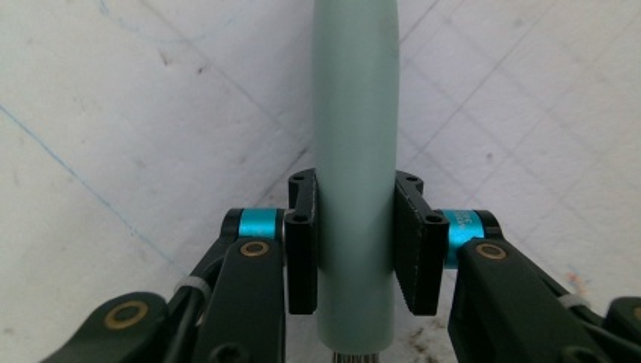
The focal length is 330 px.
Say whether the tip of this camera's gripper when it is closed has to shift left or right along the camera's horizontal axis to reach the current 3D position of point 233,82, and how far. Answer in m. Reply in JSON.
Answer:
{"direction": "left", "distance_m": 0.041}

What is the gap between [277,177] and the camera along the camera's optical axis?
11.8 cm

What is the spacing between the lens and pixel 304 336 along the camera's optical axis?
0.118m

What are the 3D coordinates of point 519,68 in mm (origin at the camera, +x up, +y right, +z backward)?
(40, 70, -114)

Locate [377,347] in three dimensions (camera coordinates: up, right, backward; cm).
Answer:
(-4.6, 1.6, -9.1)

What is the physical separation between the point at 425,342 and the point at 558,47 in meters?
0.114

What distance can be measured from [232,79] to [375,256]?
0.262 feet

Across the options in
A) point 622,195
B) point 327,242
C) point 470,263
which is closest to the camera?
point 470,263

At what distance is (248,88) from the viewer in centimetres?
11.8

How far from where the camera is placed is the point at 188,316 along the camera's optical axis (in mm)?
57

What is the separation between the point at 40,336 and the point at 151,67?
0.109 m

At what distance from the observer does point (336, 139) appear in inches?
3.22

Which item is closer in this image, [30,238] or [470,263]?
[470,263]

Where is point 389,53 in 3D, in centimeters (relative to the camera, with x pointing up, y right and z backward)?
(3.0, 1.6, -7.7)

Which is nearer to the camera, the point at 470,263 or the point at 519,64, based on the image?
the point at 470,263

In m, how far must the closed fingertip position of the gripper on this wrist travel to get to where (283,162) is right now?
0.027

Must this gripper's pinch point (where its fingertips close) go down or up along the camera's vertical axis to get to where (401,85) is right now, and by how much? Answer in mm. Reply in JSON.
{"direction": "up", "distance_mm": 41}

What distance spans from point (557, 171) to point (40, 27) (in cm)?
19.4

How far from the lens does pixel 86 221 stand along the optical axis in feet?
0.396

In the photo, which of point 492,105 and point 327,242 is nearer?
point 327,242

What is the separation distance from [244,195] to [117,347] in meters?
0.073

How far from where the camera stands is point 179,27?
11.8cm

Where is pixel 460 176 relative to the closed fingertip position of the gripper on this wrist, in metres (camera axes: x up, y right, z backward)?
(0.009, 0.040, -0.002)

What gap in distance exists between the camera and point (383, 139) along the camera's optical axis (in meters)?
0.081

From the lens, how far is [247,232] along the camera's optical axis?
7.9cm

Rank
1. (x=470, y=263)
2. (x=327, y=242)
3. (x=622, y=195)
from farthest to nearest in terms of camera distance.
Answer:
1. (x=622, y=195)
2. (x=327, y=242)
3. (x=470, y=263)
